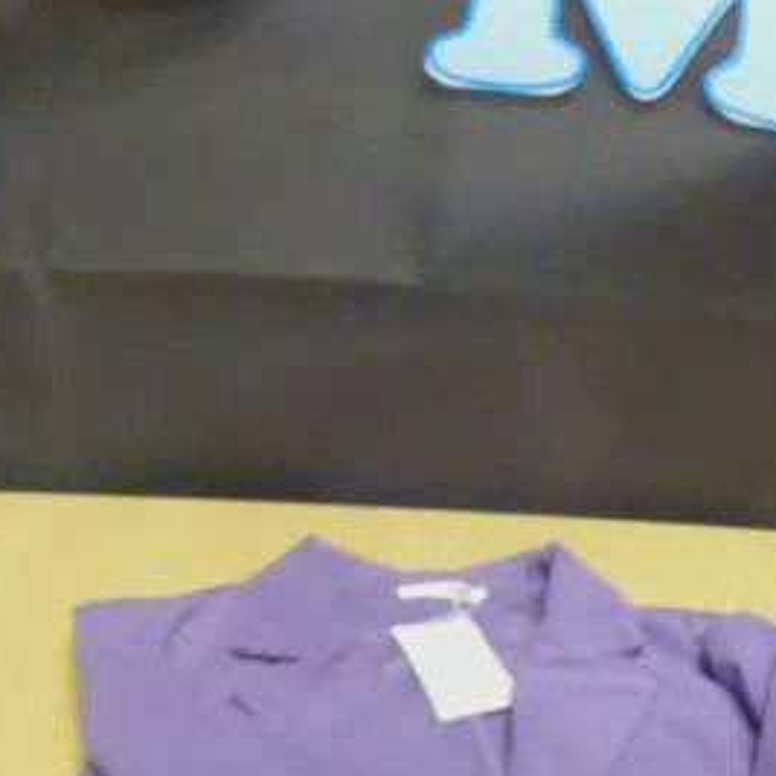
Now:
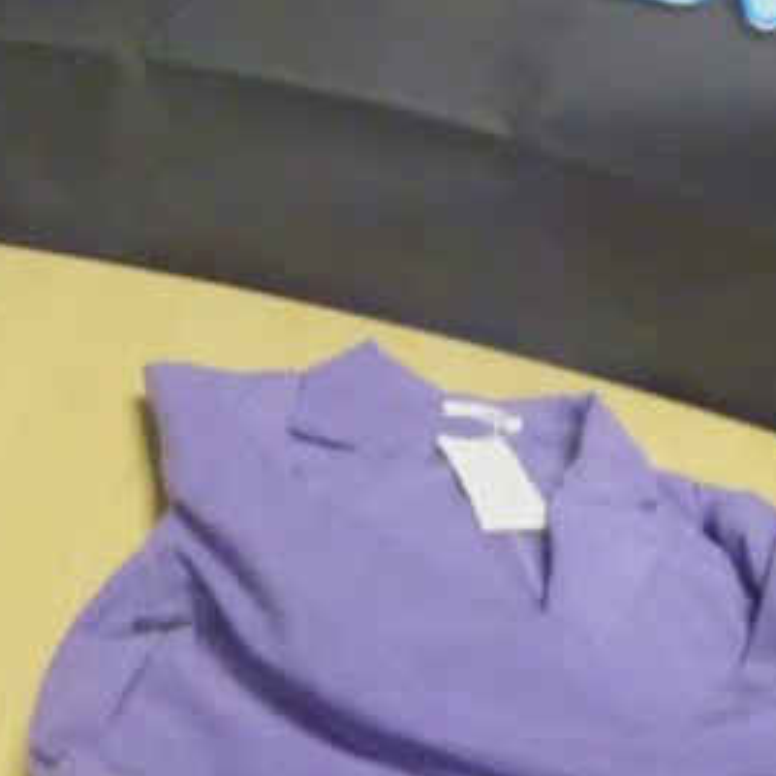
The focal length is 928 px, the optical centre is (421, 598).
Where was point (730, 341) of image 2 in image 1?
[713, 443]
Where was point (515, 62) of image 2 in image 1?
[407, 198]
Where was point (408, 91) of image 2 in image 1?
[307, 256]
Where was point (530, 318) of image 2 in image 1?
[496, 468]
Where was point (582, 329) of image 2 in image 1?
[554, 468]
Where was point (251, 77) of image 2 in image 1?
[150, 273]
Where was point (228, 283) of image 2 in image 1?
[185, 486]
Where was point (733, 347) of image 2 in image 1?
[718, 448]
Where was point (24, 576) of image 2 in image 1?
out of view
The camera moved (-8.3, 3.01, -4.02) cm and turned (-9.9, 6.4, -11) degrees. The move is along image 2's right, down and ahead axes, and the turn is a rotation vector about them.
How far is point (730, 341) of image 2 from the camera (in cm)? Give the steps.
In image 1: (713, 443)
Lens distortion: too large to triangulate
Depth by eye ~ 81.6 cm
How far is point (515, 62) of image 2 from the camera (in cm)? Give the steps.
In image 1: (407, 198)
Lens distortion: too large to triangulate
Depth by eye ~ 65.3 cm
